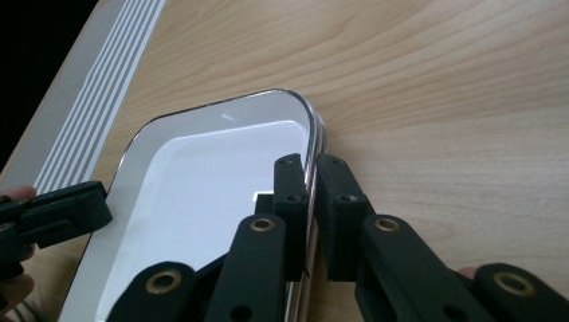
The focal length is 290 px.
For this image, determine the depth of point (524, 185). 4.0 in
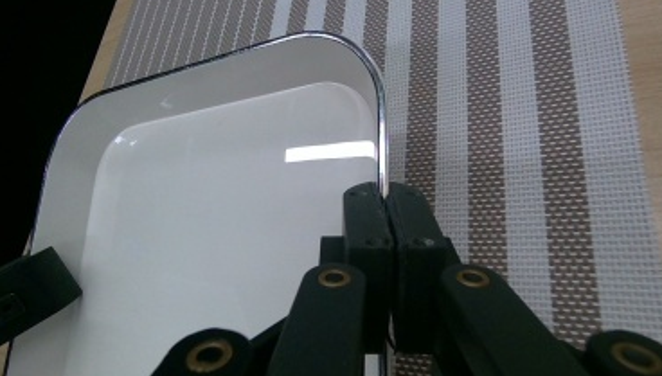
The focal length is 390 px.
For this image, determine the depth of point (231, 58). 5.6 in
